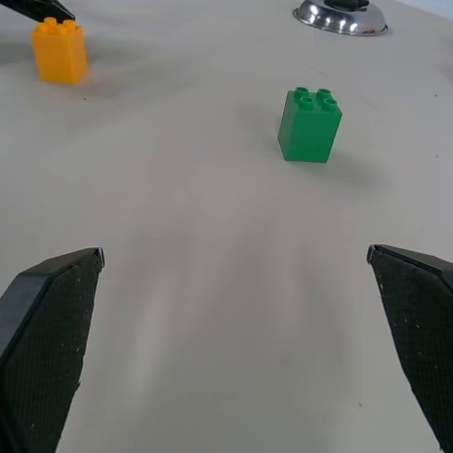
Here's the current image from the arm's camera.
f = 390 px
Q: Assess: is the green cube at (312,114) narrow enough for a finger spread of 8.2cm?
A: yep
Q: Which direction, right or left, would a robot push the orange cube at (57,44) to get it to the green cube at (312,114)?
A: right
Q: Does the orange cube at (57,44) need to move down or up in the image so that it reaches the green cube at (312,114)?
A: down
